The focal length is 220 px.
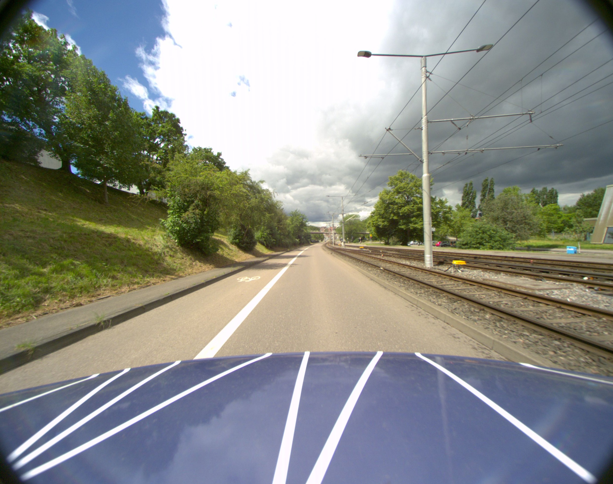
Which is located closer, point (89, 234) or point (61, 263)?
point (61, 263)

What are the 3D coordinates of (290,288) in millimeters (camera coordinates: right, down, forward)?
(-630, 1628, 7965)

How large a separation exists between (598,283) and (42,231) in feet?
59.4

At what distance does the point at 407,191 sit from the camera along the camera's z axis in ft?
128

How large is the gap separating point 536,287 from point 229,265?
47.6 feet

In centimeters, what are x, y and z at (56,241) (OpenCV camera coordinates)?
(-808, -11, 691)

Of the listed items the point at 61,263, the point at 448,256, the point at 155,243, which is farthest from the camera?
the point at 448,256

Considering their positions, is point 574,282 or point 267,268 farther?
point 267,268

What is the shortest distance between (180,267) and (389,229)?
50511 millimetres

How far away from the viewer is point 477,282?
7.51 m

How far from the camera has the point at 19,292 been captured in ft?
15.7

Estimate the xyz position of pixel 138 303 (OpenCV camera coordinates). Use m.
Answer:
(-4.55, 1.58, 5.79)

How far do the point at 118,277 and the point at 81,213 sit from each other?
8.59 metres

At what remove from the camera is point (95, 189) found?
1866cm

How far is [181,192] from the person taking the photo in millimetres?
12393

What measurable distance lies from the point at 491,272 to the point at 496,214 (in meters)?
24.2

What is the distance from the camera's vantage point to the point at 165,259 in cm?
1040

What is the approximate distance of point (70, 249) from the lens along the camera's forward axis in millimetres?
6940

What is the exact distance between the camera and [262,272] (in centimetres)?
1227

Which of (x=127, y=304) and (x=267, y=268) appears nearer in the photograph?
(x=127, y=304)

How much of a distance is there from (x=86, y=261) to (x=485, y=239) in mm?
29449

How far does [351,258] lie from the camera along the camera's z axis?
1863cm

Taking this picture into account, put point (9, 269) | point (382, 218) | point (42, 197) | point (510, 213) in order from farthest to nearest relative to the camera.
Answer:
point (382, 218), point (510, 213), point (42, 197), point (9, 269)
